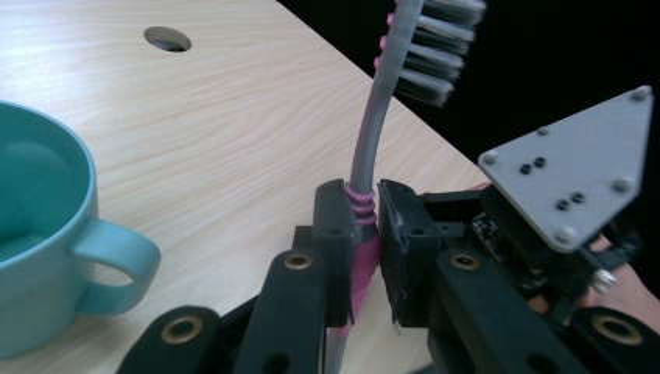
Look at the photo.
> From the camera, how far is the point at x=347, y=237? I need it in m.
0.078
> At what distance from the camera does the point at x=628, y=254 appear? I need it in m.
0.168
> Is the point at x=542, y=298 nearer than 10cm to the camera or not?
Nope
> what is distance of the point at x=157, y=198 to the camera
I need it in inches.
10.0
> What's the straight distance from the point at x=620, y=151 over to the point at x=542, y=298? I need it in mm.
78
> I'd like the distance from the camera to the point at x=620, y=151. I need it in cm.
13.9
